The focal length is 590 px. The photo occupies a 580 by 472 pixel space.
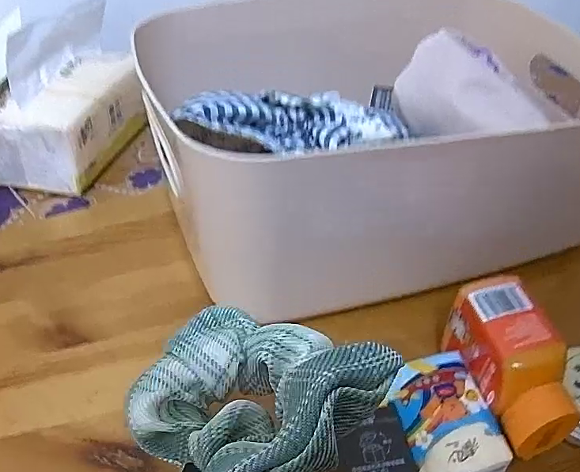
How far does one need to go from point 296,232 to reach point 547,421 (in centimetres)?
14.1

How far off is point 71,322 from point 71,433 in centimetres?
7.5

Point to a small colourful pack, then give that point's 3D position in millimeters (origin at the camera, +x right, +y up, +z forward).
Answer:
(449,426), at (74, -85, 254)

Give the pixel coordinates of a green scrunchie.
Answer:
[251, 405]

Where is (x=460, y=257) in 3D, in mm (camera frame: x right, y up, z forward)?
(95, -10, 322)

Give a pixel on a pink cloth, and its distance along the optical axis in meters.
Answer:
(464,89), 0.303 meters

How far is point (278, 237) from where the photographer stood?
10.36 inches

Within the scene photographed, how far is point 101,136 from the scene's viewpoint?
0.413m

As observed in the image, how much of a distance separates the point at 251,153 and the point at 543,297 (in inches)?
8.10

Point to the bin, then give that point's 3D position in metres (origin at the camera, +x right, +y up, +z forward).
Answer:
(377, 207), at (0.040, 0.013, 0.267)

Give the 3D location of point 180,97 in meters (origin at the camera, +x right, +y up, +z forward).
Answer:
(-0.074, 0.098, 0.401)

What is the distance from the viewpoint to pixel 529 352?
24.9 centimetres

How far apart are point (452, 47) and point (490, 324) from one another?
0.498 ft

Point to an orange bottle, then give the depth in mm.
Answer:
(512,350), 250 mm

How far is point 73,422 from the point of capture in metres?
0.275

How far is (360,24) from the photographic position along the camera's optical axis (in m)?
0.425

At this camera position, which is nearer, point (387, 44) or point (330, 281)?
point (330, 281)

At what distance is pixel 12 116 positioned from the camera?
1.243 feet

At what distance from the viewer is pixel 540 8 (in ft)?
2.180

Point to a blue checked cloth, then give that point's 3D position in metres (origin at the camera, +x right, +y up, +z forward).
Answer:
[290,112], at (0.001, 0.061, 0.288)

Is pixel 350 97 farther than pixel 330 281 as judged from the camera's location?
Yes

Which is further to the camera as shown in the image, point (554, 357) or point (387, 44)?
point (387, 44)

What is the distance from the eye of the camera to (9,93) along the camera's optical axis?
1.312ft
